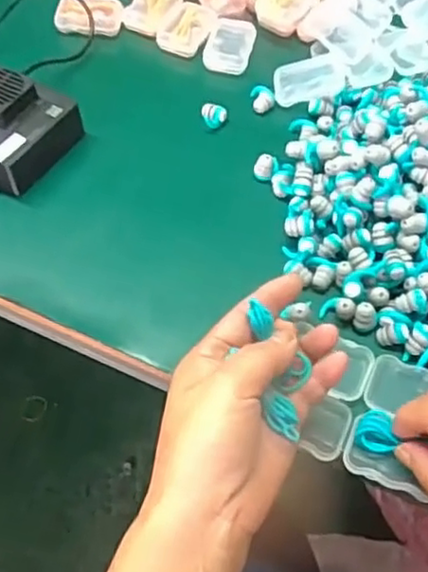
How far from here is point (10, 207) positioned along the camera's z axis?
46.7 centimetres

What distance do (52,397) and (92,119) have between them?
2.481 ft

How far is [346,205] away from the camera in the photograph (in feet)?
1.408

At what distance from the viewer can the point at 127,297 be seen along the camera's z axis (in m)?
0.435

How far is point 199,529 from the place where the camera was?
0.923 ft

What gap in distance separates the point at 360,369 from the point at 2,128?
0.292 metres

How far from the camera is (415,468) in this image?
34.0 centimetres

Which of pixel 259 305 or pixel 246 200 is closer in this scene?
pixel 259 305

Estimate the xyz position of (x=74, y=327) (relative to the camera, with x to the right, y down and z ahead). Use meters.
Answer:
(-0.089, 0.026, 0.422)

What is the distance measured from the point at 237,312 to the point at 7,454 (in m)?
0.925

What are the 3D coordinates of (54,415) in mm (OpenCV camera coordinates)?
(-279, 227, 1162)

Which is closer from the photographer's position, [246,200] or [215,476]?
[215,476]

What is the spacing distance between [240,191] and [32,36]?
0.782 ft

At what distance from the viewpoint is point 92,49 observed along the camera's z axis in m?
0.557

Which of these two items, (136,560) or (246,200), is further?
(246,200)

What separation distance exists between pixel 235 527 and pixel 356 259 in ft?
0.631

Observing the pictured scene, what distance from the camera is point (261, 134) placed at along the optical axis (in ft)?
1.663

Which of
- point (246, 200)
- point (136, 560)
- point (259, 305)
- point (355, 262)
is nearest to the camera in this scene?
point (136, 560)

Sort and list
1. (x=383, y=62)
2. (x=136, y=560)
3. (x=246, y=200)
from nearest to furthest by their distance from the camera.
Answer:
(x=136, y=560) → (x=246, y=200) → (x=383, y=62)

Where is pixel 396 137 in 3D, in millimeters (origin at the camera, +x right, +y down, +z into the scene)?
(121, -98, 427)

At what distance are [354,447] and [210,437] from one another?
0.118 metres

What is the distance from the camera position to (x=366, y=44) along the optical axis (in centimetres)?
53.4

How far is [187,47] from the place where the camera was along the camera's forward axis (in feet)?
1.802
